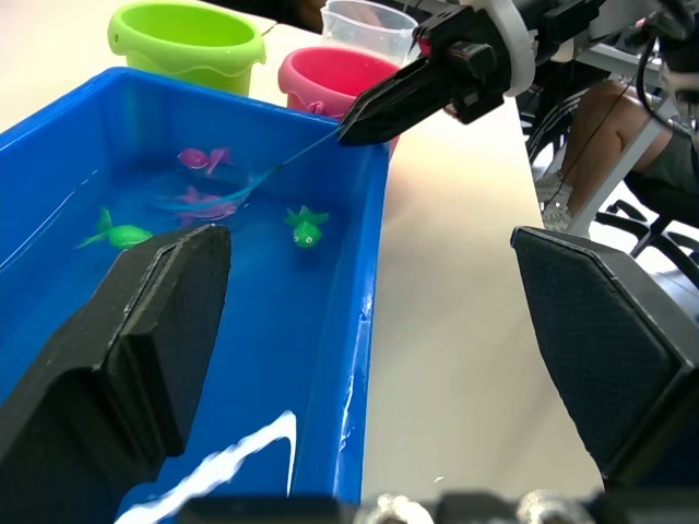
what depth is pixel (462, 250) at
about 35.1 cm
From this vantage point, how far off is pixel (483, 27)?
about 23.3 cm
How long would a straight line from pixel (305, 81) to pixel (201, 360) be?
about 25.1 cm
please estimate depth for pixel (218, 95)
about 28.9 cm
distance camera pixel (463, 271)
about 33.1 cm
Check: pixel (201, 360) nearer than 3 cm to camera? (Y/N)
N
